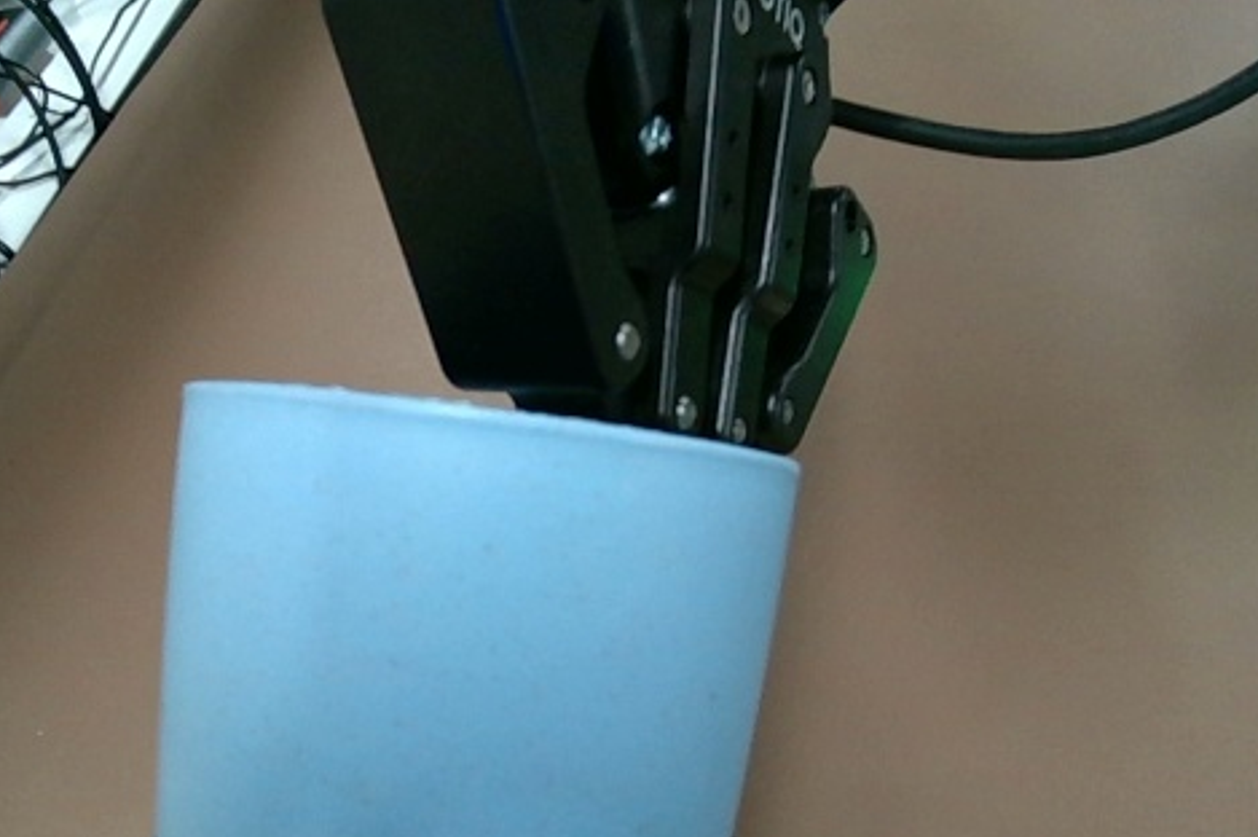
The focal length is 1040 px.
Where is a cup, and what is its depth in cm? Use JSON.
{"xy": [470, 631], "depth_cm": 9.8}
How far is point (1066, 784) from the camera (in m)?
0.516
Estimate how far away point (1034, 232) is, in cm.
74.9
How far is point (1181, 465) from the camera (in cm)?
63.6
